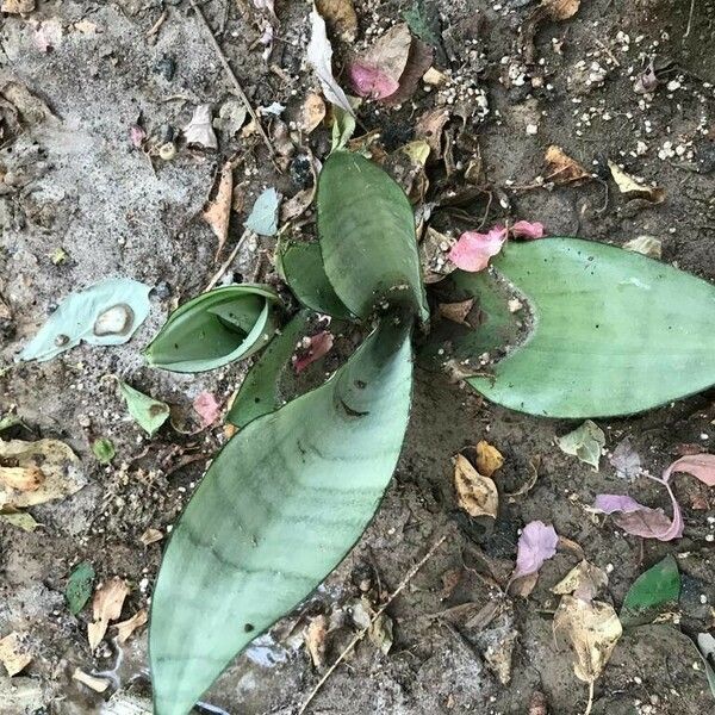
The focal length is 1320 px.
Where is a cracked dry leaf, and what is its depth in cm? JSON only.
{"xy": [588, 634], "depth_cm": 62.2}
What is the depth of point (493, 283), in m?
0.593
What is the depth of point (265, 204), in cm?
64.9
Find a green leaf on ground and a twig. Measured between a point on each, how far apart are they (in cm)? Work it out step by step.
Green leaf on ground: at (652, 594), depth ≈ 62.1 cm
Twig: at (374, 619), depth ≈ 63.8 cm
Difference across the image ≈ 13.2 cm
Depth difference = 63.8 − 62.1 = 1.7 cm
Distance = √(difference across the image² + depth difference²) = √(13.2² + 1.7²) = 13.3 cm
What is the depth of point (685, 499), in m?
0.621
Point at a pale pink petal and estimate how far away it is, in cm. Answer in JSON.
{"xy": [534, 548], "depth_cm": 62.9}
